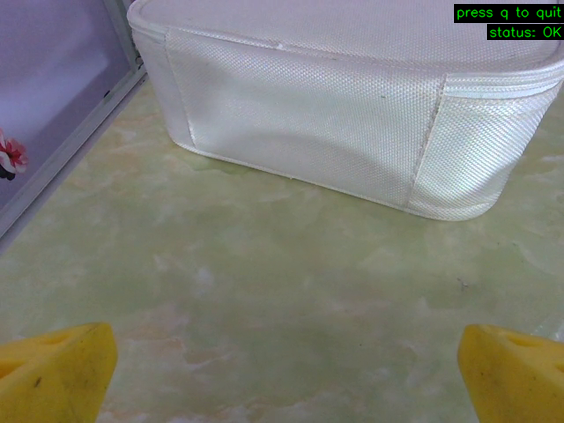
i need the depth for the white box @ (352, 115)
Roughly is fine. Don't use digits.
Seven inches
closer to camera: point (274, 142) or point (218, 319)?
Point (218, 319)
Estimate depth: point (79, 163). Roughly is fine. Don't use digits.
Ten inches
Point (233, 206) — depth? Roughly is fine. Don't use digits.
Nine inches
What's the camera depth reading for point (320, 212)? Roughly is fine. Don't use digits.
Nine inches
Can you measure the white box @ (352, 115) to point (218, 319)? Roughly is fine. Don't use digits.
Five inches
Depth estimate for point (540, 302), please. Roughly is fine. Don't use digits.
Seven inches
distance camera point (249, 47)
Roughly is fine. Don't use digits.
Seven inches
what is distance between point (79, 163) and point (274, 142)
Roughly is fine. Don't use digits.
Six inches
